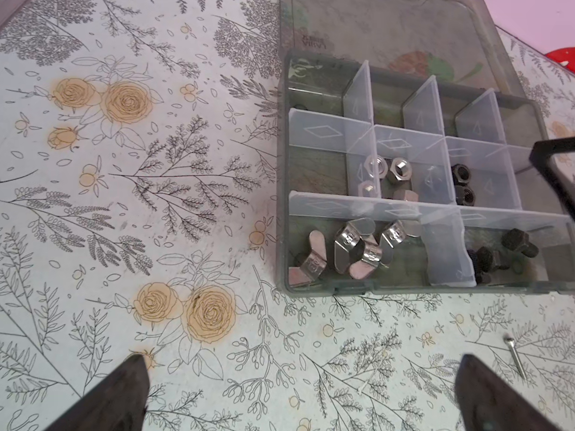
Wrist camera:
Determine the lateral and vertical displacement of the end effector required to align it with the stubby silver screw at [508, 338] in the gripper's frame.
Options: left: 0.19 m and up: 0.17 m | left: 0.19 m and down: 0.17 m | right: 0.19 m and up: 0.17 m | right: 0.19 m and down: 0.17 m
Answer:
right: 0.19 m and down: 0.17 m
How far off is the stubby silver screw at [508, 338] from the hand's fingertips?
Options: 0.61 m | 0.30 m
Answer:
0.30 m
